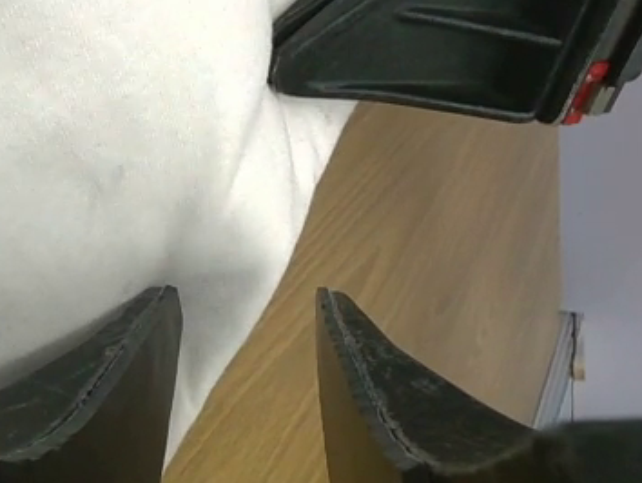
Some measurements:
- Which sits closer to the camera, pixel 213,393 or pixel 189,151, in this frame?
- Pixel 189,151 is nearer.
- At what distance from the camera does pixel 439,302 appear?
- I'd say 36.2cm.
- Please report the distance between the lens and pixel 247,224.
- About 17.0cm.
